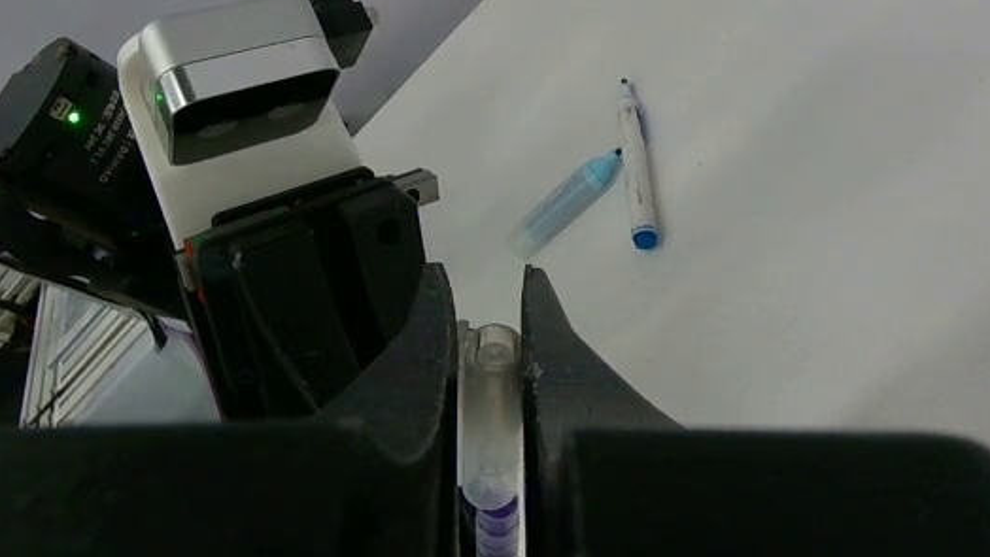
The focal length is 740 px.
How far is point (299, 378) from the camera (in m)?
0.195
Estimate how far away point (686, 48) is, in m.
0.515
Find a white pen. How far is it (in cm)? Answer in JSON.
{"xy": [647, 236], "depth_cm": 44.8}
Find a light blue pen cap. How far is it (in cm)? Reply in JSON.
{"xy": [550, 218], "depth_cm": 50.9}
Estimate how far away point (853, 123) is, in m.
0.406
